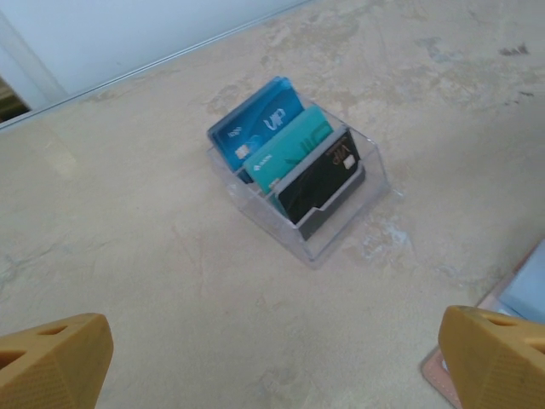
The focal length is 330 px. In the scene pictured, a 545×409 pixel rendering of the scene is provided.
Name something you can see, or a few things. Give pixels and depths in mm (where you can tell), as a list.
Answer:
- card holder (332, 204): 265 mm
- clear stand (341, 223)

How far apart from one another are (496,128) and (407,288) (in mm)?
192

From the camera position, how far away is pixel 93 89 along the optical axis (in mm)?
493

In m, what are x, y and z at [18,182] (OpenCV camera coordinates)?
(-0.305, -0.024, 0.399)

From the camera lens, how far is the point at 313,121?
28.6 centimetres

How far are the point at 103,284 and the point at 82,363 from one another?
241 mm

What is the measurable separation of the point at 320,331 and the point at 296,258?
62 mm

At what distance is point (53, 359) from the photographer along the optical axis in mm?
72

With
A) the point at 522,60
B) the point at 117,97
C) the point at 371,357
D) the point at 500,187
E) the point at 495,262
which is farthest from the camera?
the point at 117,97

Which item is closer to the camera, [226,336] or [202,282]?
[226,336]

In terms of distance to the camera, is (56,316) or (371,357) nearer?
(371,357)

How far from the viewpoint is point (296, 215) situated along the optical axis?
26.3 centimetres

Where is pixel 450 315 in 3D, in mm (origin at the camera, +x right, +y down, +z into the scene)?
(49, 31, 89)

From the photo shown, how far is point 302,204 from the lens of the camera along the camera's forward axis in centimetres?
26.4

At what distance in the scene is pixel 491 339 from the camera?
7.3 centimetres

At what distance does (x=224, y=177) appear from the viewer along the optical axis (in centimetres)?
29.1

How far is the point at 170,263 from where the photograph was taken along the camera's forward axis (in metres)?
0.30

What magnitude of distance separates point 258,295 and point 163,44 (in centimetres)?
49.4
